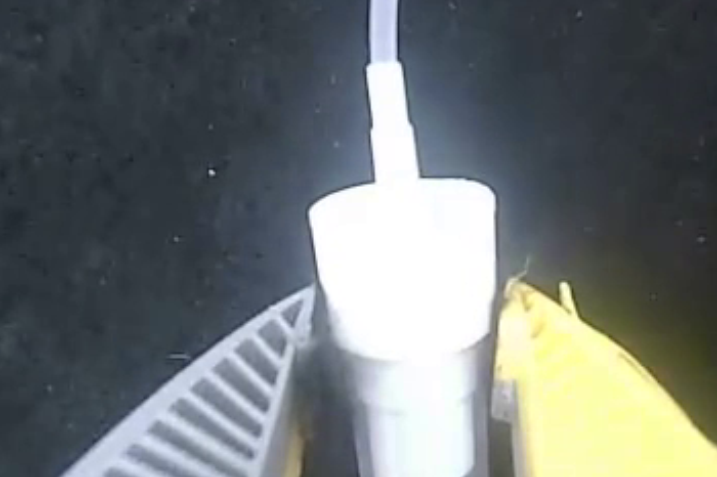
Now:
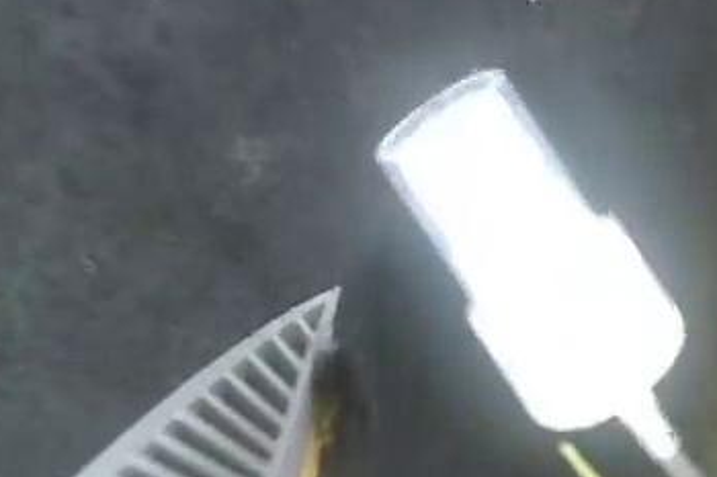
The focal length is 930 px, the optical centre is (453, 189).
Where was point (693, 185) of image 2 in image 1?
hidden
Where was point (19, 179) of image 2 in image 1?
out of view
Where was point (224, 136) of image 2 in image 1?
out of view
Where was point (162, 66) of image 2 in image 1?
out of view
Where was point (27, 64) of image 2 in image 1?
out of view
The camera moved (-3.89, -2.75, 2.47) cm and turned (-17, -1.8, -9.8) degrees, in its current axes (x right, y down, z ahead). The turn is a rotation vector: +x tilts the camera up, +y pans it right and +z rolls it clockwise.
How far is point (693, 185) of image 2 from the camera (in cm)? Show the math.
In image 1: hidden, so can't triangulate
Depth by eye ~ 12.7 cm
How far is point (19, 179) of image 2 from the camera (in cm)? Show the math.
In image 1: out of view, so can't triangulate
Depth by eye ~ 12.3 cm
